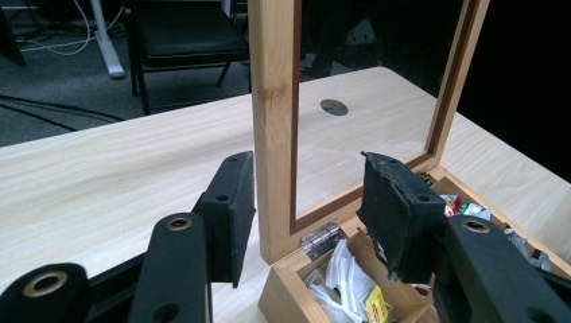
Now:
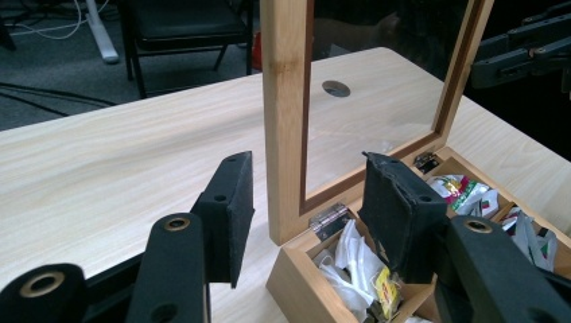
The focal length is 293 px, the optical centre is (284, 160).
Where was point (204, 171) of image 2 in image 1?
[200, 188]
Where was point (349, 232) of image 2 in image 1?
[340, 251]
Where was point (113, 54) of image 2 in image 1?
[119, 70]
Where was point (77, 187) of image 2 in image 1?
[75, 203]
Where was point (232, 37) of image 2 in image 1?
[235, 54]
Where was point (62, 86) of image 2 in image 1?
[68, 100]
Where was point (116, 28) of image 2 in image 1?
[123, 45]
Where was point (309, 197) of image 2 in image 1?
[300, 216]
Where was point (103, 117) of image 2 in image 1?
[104, 134]
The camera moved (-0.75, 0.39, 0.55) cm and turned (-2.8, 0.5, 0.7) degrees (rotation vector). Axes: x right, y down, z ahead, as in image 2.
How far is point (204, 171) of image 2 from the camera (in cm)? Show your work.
In image 1: (200, 188)
Lens distortion: small
Without the rotation = (200, 188) rotated by (2.8, -0.5, -0.7) degrees = (198, 175)
Disparity in x = 198 − 204 = -6 px, too small to triangulate
Depth ≈ 32.3 cm
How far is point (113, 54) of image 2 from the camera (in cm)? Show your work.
In image 1: (119, 70)
Lens distortion: small
Without the rotation = (119, 70) rotated by (2.8, -0.5, -0.7) degrees = (112, 56)
Disparity in y = 56 − 54 = 2 px, too small to triangulate
Depth ≈ 143.6 cm
